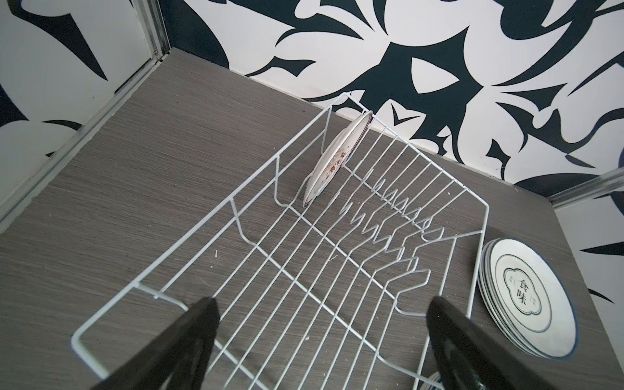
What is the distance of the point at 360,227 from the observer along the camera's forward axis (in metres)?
0.424

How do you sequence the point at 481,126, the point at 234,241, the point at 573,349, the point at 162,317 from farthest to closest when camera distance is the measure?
the point at 481,126 → the point at 573,349 → the point at 234,241 → the point at 162,317

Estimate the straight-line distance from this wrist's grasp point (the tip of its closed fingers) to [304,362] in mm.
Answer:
269

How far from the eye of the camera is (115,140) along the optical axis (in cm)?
36.2

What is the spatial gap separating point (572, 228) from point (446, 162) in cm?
42.2

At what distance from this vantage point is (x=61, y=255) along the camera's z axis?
27.7 centimetres

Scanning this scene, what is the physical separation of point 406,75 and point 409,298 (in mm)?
438

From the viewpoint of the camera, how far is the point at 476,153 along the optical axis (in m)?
0.632

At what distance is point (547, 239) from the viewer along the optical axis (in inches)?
23.17

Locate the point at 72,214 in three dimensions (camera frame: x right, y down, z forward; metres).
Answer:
(-0.339, 0.035, 0.300)

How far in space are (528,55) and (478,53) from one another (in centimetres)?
9.1

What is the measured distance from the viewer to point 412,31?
1.404 feet

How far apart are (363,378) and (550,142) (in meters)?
0.697

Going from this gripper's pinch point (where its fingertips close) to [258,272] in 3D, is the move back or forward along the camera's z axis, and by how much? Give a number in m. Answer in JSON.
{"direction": "forward", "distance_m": 0.238}

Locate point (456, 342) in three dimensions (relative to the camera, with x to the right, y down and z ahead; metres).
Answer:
(0.044, 0.047, 0.070)

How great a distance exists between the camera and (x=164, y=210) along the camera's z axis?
336 mm

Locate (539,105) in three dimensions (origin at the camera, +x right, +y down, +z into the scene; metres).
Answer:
(0.506, -0.177, 0.498)

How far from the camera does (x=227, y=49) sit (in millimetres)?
514

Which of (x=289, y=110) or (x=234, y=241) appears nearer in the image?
(x=234, y=241)

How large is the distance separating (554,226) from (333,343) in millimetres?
735

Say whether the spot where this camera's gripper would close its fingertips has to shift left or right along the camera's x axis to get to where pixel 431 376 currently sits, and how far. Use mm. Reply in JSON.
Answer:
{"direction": "right", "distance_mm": 173}

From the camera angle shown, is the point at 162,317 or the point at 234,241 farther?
the point at 234,241

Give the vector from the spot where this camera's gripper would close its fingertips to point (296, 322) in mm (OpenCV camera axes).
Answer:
(-32, 133, 222)

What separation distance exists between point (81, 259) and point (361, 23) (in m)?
0.575

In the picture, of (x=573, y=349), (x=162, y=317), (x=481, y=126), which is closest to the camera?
(x=162, y=317)

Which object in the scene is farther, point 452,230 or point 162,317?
point 452,230

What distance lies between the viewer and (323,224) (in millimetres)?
402
